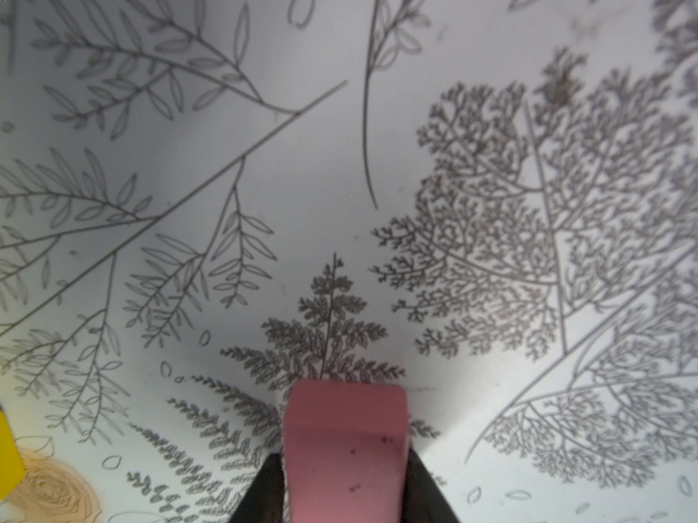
Across and up/down, how far is the light pink block seen at (345, 429) from where the TCP is pointing?
0 cm to the right; 2 cm up
